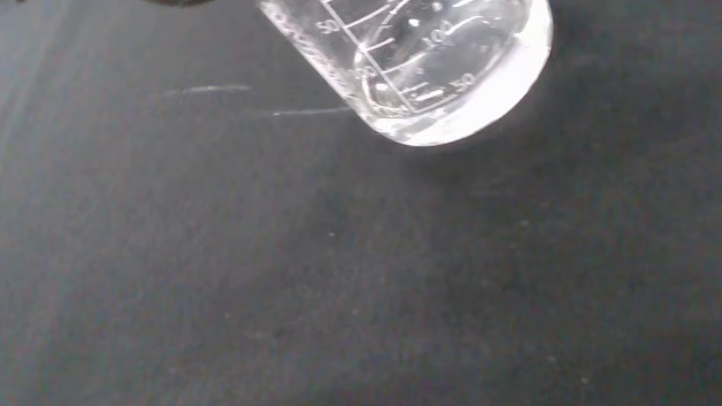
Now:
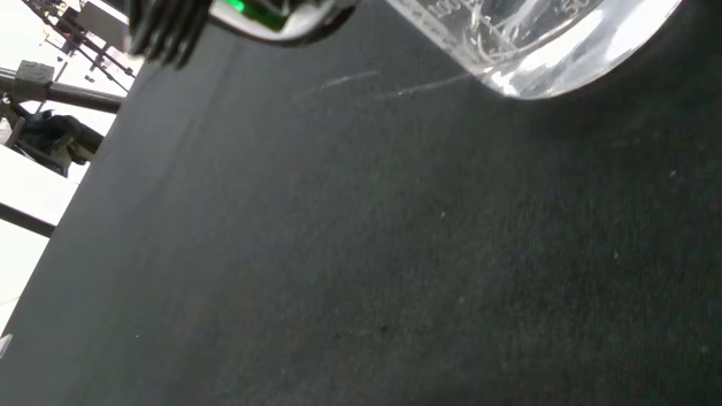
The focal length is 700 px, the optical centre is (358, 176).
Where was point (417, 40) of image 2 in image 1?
[290, 65]
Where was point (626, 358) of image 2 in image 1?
[495, 363]
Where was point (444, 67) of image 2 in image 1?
[322, 96]
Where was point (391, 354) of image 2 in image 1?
[290, 356]
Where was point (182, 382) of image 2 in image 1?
[44, 380]
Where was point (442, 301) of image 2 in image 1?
[336, 312]
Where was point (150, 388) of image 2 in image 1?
[0, 385]
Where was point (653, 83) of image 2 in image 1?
[508, 148]
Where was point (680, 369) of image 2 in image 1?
[535, 372]
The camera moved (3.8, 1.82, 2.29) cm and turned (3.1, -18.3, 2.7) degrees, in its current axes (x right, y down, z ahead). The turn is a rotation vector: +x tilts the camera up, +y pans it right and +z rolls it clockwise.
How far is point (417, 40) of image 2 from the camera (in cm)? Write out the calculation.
Same point in image 1: (290, 65)
Lens distortion: small
With the camera's turn undone = (290, 65) rotated by (-3.1, 18.3, -2.7) degrees = (512, 100)
Shift in x = 512 - 417 = 95 px
Pixels from centre = 512 - 358 = 154 px
Depth = (focal length * move right - pixels from centre * move ahead) / shift = (700 * 3.8 - 154 * 2.29) / 95 = (2660 - 352.66) / 95 = 2307.34 / 95 = 24.3 cm
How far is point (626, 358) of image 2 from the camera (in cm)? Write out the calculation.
Same point in image 1: (495, 363)
Lens distortion: small
With the camera's turn undone = (495, 363) rotated by (-3.1, 18.3, -2.7) degrees = (769, 418)
Shift in x = 769 - 626 = 143 px
Pixels from centre = 769 - 358 = 411 px
Depth = (focal length * move right - pixels from centre * move ahead) / shift = (700 * 3.8 - 411 * 2.29) / 143 = (2660 - 941.19) / 143 = 1718.81 / 143 = 12.0 cm
